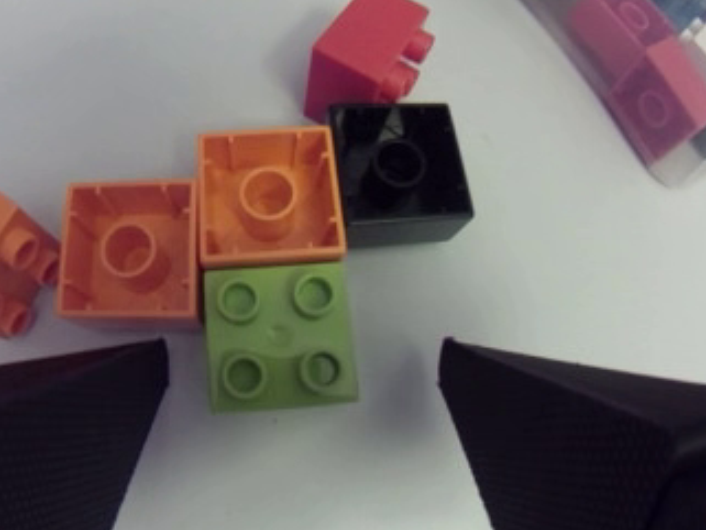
**Question:** How far back from the lens is the lime brick located at [282, 337] in centimetres? A rough figure will do. Don't use digits.
**Answer:** Ten centimetres.

**Question:** Guess how far the spot at [337, 183] is from the lens. I need it in centimetres. A rough figure will do. Don't use digits.
**Answer:** Eleven centimetres.

**Question:** What's the spatial distance between the lime brick located at [282, 337] and the spot at [155, 280] in centimetres? A rough figure will do. Don't use digits.
**Answer:** Three centimetres.

**Question:** Does the spot at [678, 300] or the spot at [249, 183] sit farther from the camera?
**Answer:** The spot at [678, 300].

